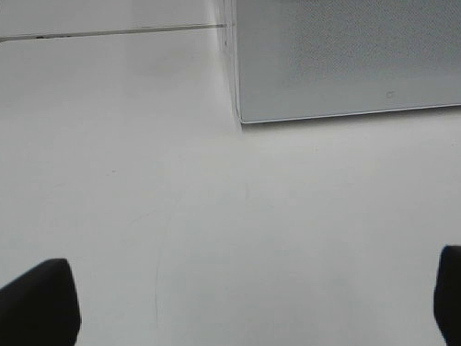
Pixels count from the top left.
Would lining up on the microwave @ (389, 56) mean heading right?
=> yep
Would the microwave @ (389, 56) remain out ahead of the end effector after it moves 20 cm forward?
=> yep
